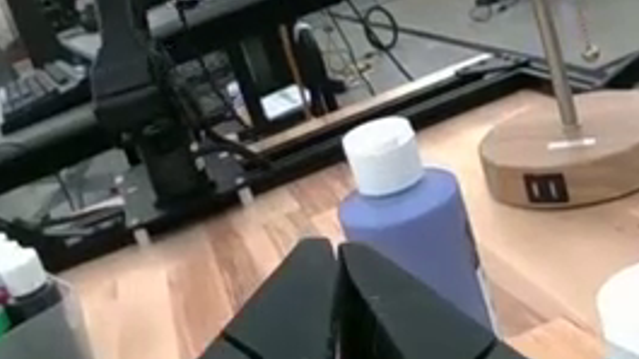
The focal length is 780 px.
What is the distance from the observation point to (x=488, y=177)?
0.61m

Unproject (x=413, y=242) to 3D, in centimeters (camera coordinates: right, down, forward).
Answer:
(3.4, 2.3, 29.9)

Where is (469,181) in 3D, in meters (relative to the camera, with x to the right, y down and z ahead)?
(0.120, 0.001, 0.651)

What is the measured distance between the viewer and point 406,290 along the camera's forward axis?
8.8cm

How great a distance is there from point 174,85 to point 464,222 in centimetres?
48.6

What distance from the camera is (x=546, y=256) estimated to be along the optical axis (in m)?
0.51

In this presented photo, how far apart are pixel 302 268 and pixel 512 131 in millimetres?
556

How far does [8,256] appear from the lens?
0.51 m

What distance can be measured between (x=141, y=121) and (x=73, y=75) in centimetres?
63.6

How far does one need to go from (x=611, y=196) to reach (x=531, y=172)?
0.175ft

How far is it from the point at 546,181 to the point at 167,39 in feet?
2.58

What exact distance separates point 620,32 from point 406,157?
3.88 meters

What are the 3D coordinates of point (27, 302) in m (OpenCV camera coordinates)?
(-0.190, 0.080, 0.501)

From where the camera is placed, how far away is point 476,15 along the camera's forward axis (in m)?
5.03

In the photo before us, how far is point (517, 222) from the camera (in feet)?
1.83

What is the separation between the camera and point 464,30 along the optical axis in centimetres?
487.7

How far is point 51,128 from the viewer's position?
112.2 cm

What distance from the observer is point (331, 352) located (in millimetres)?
76
